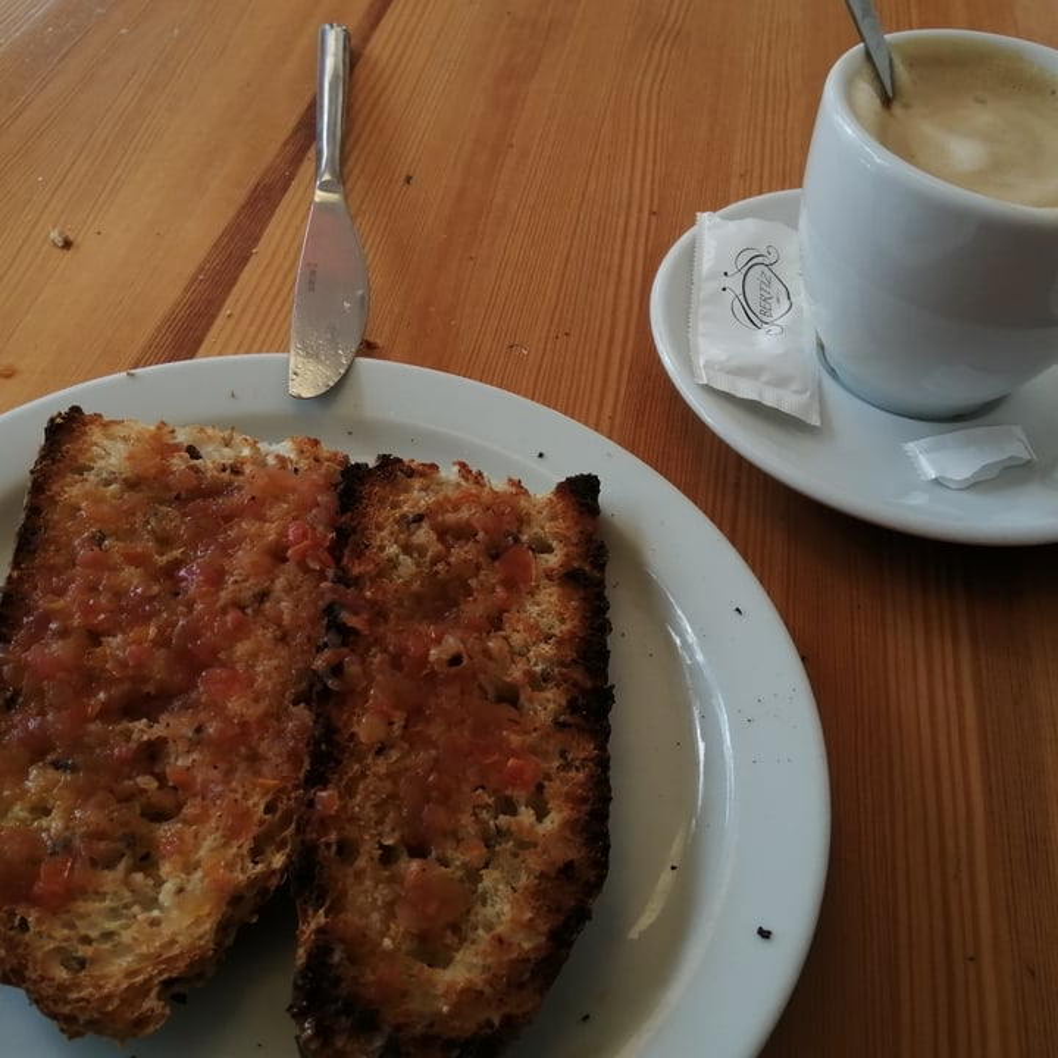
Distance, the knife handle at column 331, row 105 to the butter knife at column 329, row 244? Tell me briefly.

Roughly 8.9 cm in a straight line.

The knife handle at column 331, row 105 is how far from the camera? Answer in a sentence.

It's roughly 66.1 cm from the lens.

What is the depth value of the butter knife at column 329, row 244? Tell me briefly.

About 60.9 cm.

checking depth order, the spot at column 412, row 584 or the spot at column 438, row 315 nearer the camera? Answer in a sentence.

The spot at column 412, row 584 is nearer the lens.

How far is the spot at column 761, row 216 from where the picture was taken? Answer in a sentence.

I'd say 60.7 cm.

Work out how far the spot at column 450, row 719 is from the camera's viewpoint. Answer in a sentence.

It's 46.3 cm away.

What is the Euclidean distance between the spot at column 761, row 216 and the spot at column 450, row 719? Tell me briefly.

Approximately 26.4 cm.

